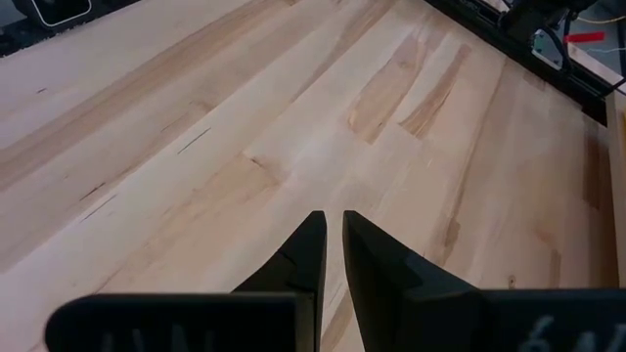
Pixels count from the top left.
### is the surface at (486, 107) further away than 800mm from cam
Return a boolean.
False

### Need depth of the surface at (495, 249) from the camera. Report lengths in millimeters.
Approximately 296mm.

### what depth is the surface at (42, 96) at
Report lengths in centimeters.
The camera is 23.8cm from the surface at (42, 96).

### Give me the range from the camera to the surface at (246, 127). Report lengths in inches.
It's 11.0in away.

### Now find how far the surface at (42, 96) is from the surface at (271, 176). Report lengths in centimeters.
roughly 18.2cm

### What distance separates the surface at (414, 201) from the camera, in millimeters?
Close to 295mm.

